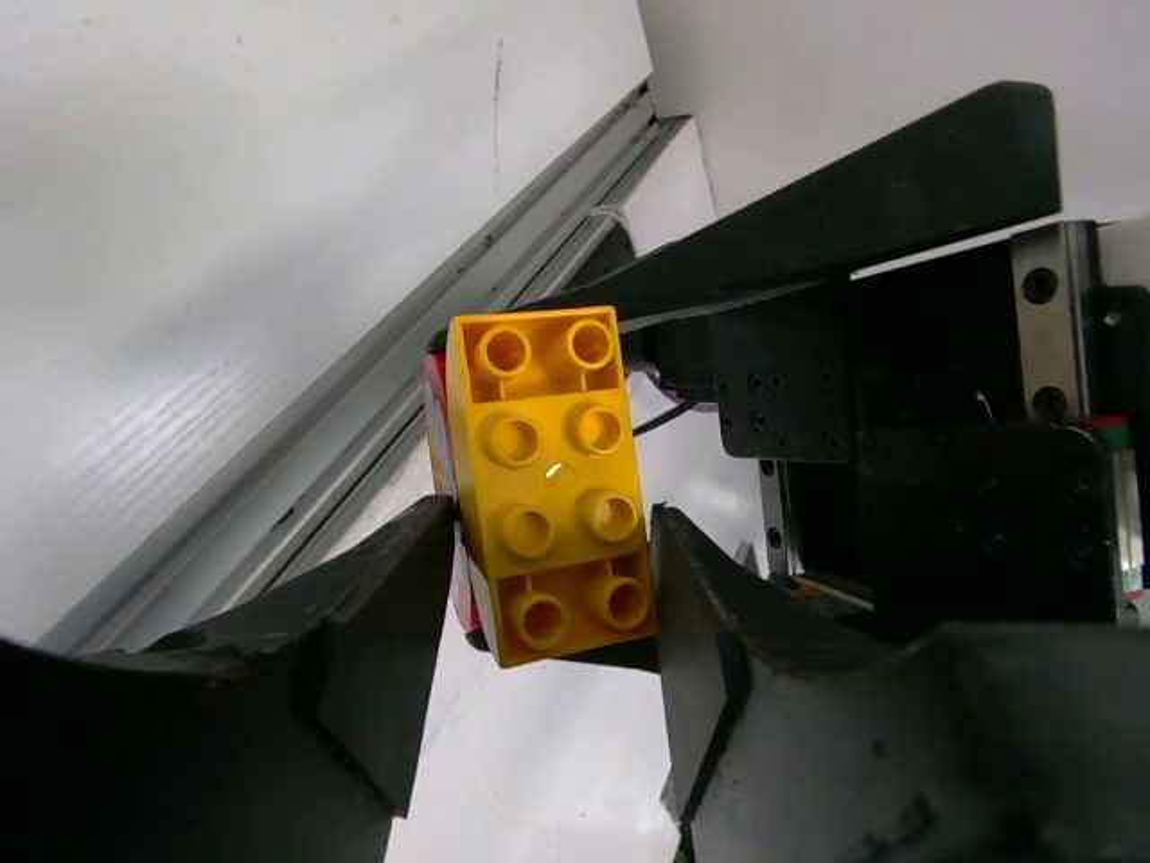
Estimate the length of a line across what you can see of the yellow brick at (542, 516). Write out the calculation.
Real size ≈ 6.3 cm
Endpoints: (517, 314), (560, 655)
Size in pixels = √((560 − 517)² + (655 − 314)²) = 344 px
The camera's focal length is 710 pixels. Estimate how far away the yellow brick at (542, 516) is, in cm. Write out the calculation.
Depth = focal length × real size ÷ size in pixels = 710 × 6.3 ÷ 344 = 13.0 cm
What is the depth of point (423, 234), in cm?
39.2
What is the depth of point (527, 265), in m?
0.507
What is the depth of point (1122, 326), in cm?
11.5
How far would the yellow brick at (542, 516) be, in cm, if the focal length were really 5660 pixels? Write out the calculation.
Depth = focal length × real size ÷ size in pixels = 5660 × 6.3 ÷ 344 = 103.7 cm
